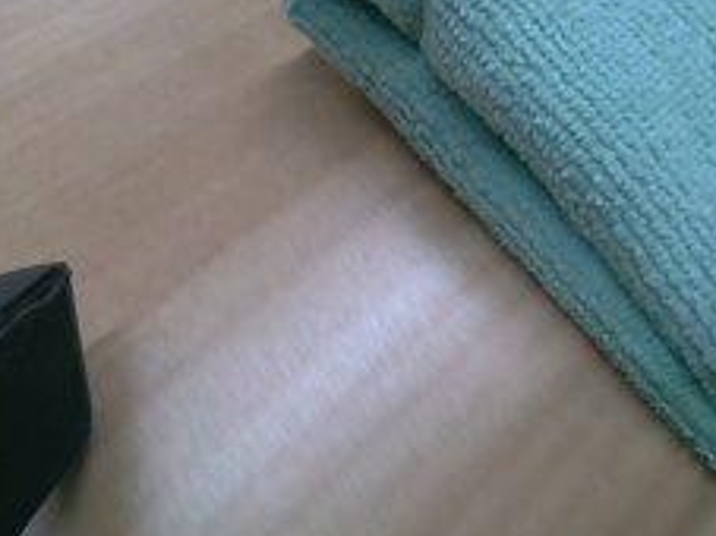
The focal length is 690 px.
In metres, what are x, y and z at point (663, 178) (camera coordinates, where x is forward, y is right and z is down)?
(0.087, 0.039, -0.011)

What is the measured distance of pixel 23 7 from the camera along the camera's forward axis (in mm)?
129

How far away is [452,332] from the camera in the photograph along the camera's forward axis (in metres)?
0.103

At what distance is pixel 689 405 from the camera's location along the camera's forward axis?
0.086m

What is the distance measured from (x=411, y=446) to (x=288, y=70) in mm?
70

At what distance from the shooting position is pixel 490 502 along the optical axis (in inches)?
3.63

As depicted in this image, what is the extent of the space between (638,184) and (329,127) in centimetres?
5.3

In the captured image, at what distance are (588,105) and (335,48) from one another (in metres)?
0.042

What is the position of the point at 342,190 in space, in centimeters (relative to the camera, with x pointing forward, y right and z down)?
(11.3, -0.2, -1.3)

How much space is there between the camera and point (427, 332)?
0.103m

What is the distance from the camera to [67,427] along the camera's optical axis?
0.081 m

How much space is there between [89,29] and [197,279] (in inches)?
2.17

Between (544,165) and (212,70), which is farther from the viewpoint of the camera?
(212,70)

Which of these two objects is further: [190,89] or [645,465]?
[190,89]

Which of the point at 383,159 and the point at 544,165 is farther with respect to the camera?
the point at 383,159

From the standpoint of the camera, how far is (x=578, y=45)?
0.091m

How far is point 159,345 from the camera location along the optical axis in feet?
0.331

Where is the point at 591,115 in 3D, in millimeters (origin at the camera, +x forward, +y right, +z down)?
(89, 30, -20)

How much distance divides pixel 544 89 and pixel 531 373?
0.133 feet

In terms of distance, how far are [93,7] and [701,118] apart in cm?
10.6

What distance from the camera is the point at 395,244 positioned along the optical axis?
109mm
